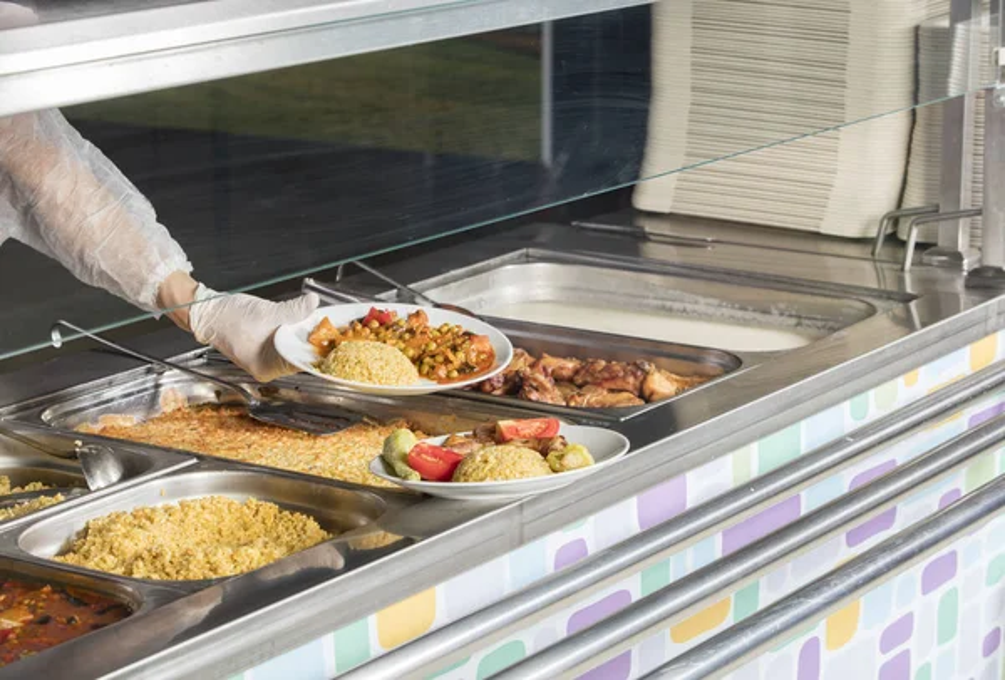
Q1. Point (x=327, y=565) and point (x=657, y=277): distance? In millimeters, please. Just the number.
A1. 1018

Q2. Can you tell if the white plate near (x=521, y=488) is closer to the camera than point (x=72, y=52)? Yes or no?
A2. No

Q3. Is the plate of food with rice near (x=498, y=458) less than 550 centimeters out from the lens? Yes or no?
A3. Yes

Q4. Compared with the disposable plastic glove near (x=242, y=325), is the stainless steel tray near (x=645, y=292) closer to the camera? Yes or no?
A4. No

